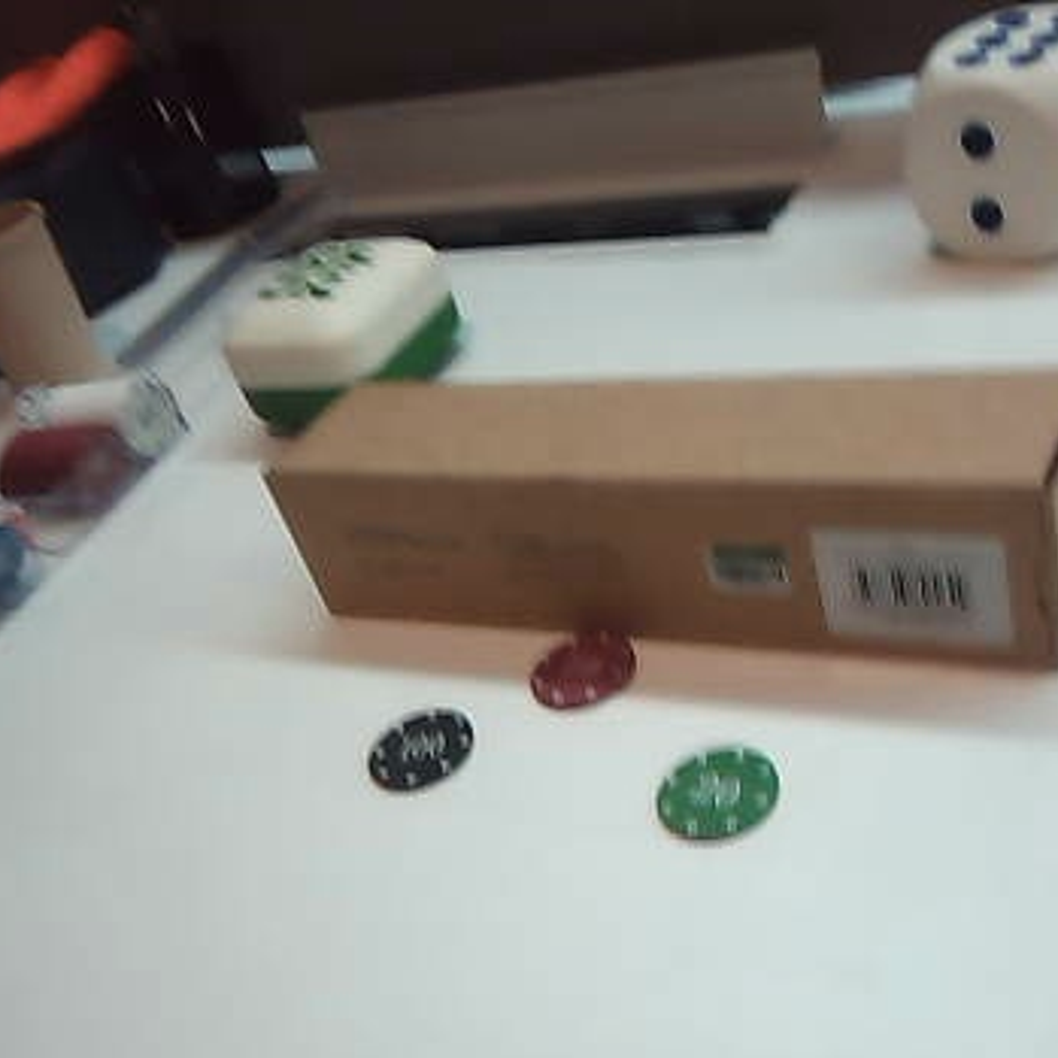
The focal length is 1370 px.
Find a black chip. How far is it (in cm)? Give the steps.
Position in the image: (422, 750)
Edges: (370, 776), (471, 726)
Span in the image = √((471 - 370)² + (776 - 726)²) = 113 px
Real span ≈ 3.9 cm
Distance = focal length · real span / span in the image = 1370 · 3.9 / 113 = 47.3 cm
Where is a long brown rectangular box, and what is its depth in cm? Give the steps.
Position in the image: (689, 532)
Edges: (678, 381), (685, 645)
Span in the image = √((685 - 678)² + (645 - 381)²) = 264 px
Real span ≈ 9.1 cm
Distance = focal length · real span / span in the image = 1370 · 9.1 / 264 = 47.2 cm
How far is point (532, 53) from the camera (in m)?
0.843
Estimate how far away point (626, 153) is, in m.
0.812
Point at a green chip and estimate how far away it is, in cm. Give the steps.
Position in the image: (716, 795)
Edges: (656, 792), (780, 792)
Span in the image = 780 - 656 = 124 px
Real span ≈ 3.9 cm
Distance = focal length · real span / span in the image = 1370 · 3.9 / 124 = 43.1 cm
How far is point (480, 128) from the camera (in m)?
0.848
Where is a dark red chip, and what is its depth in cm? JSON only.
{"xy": [589, 671], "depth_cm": 48.6}
